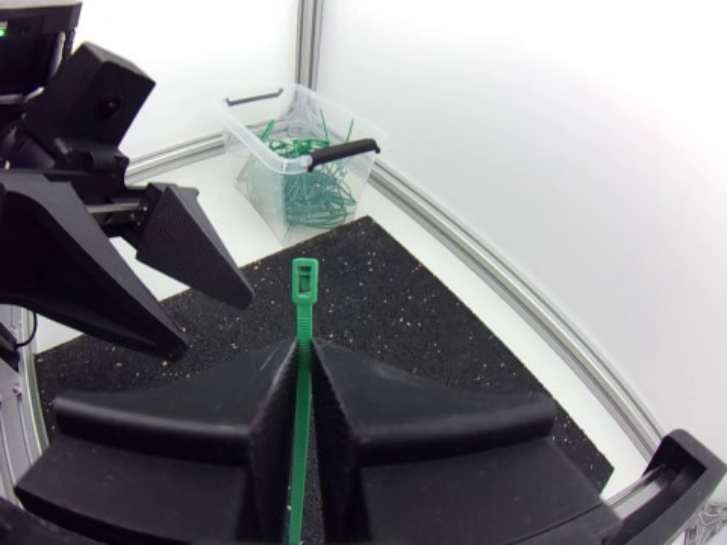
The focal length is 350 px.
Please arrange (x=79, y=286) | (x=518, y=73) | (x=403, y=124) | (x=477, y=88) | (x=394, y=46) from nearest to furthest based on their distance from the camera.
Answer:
(x=79, y=286) < (x=518, y=73) < (x=477, y=88) < (x=394, y=46) < (x=403, y=124)

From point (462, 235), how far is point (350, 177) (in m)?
0.22

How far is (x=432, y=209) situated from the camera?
0.61m

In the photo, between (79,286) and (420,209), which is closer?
(79,286)

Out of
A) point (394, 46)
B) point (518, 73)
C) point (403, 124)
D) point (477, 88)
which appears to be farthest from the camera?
point (403, 124)

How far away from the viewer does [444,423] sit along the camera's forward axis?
41mm

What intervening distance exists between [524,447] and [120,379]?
435 millimetres

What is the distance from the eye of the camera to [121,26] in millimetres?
387

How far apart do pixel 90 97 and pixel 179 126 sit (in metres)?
0.63

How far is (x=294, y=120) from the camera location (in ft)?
2.03

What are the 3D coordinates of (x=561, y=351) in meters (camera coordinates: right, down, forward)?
(0.320, 0.127, 0.476)

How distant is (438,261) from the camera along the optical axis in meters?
0.57

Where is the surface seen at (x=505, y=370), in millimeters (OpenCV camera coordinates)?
(199, 134, 436)

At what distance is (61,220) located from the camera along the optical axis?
7.4cm

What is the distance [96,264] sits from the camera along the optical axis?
7.9 centimetres

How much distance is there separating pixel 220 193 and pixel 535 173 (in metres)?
0.55

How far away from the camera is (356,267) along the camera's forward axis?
51.3cm

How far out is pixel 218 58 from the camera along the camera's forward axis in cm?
56.9

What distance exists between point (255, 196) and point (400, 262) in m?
0.26

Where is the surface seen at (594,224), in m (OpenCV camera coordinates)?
(0.335, -0.061, 0.410)

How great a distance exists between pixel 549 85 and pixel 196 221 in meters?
0.47

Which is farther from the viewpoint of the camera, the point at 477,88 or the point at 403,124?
the point at 403,124
